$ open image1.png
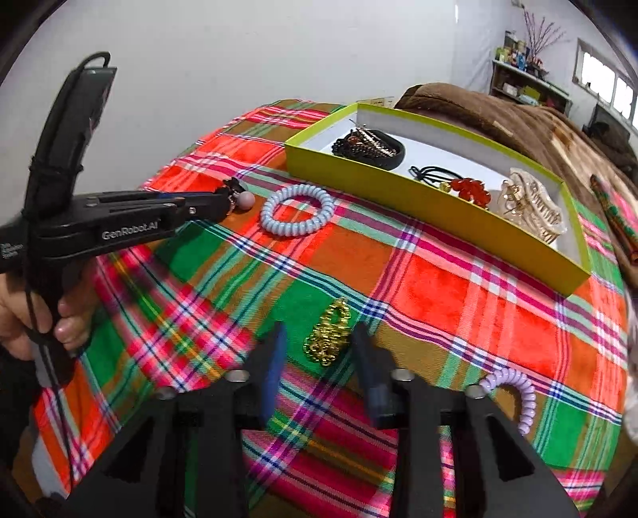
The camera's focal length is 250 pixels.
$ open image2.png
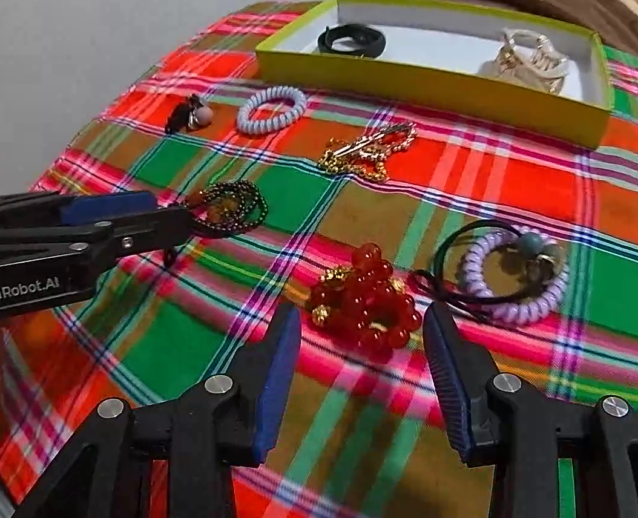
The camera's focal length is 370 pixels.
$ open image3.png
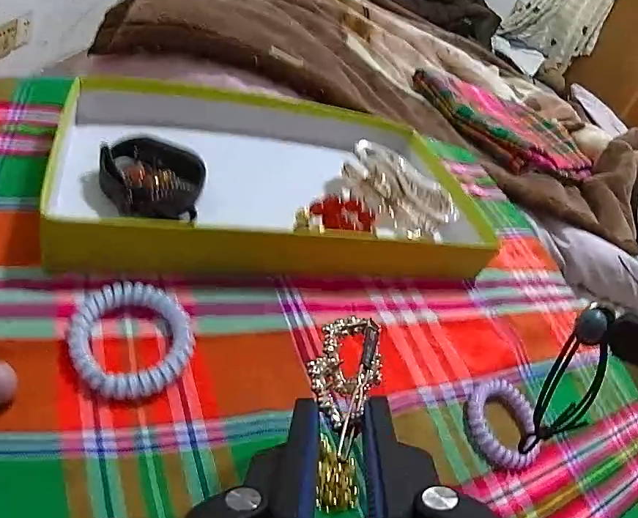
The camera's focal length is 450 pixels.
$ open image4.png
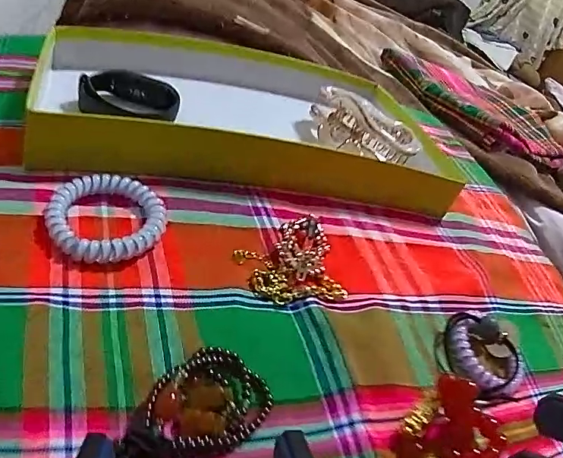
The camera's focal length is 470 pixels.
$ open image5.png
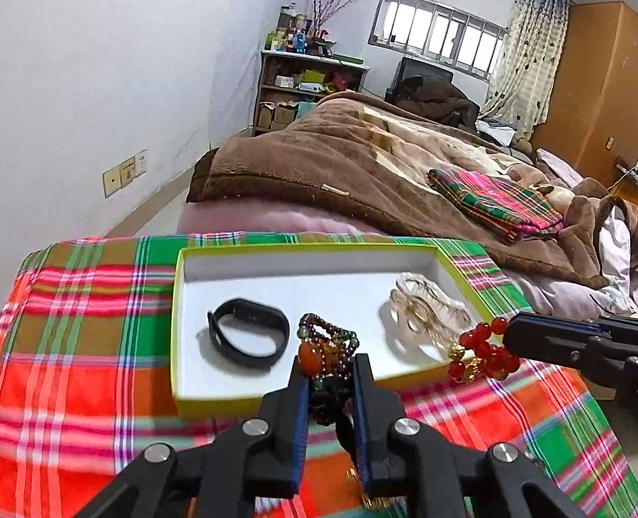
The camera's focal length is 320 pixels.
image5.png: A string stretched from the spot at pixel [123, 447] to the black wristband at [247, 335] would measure 5.2 inches.
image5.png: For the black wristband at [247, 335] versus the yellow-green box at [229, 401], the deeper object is the black wristband.
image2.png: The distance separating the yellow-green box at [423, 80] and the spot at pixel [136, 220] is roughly 7.6 inches.
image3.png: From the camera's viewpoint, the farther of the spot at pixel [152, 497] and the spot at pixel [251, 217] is the spot at pixel [251, 217].
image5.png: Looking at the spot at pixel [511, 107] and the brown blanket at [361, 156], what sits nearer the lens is the brown blanket at [361, 156].
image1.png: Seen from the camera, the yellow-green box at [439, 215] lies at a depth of 6.1 inches.
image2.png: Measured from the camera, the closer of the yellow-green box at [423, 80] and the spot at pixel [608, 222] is the spot at pixel [608, 222].
